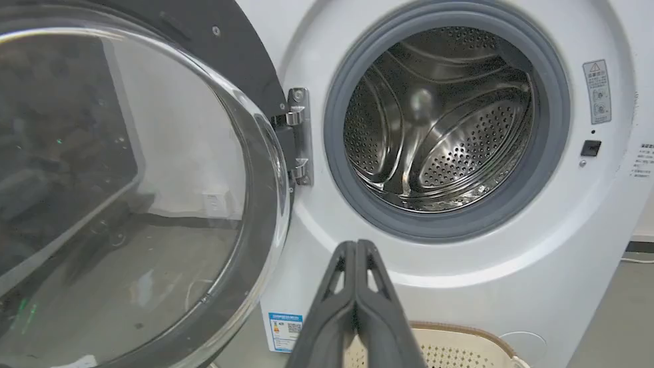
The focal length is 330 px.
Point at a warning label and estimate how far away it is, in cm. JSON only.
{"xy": [596, 67], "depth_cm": 39.3}
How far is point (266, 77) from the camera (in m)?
0.365
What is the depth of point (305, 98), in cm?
44.6
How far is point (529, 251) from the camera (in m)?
0.524
